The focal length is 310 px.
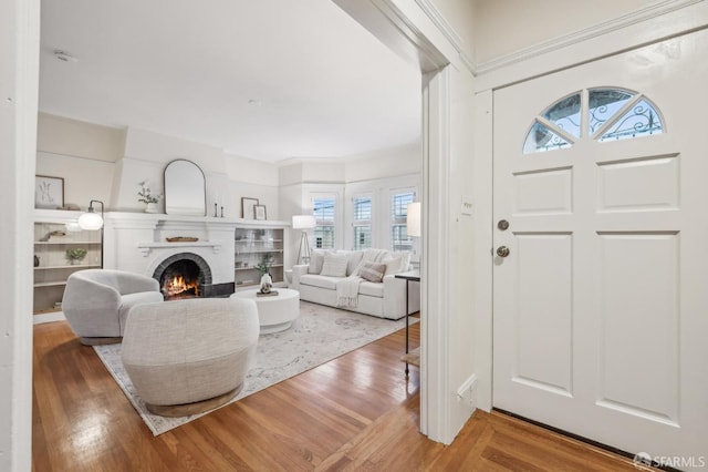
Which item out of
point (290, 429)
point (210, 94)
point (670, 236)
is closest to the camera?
point (670, 236)

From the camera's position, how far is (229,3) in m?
2.12

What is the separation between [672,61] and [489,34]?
35.3 inches

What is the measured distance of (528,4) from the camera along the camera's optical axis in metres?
1.75

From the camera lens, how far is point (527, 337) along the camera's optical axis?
69.1 inches

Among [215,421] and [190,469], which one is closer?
[190,469]

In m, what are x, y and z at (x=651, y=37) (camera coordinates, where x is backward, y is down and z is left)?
(-1.42, -0.92, -1.37)

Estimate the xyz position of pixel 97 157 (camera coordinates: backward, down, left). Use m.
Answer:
(-4.44, -1.13, 3.71)

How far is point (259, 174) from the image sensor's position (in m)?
6.43

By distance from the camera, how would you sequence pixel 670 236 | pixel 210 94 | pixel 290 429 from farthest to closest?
pixel 210 94, pixel 290 429, pixel 670 236

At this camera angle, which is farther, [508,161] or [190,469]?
[508,161]

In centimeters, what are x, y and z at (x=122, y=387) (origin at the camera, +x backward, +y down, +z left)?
(-220, 108, 166)

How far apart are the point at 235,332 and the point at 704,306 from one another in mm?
2384

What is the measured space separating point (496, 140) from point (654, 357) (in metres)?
1.33

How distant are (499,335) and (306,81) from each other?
292 cm

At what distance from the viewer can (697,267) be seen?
134 cm

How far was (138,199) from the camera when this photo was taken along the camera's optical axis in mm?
4566

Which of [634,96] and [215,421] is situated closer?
[634,96]

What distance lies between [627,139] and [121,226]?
533cm

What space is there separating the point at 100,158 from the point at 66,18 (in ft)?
9.05

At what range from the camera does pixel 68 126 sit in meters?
4.17

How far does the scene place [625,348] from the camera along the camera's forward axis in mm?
1494

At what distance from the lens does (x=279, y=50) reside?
266 cm
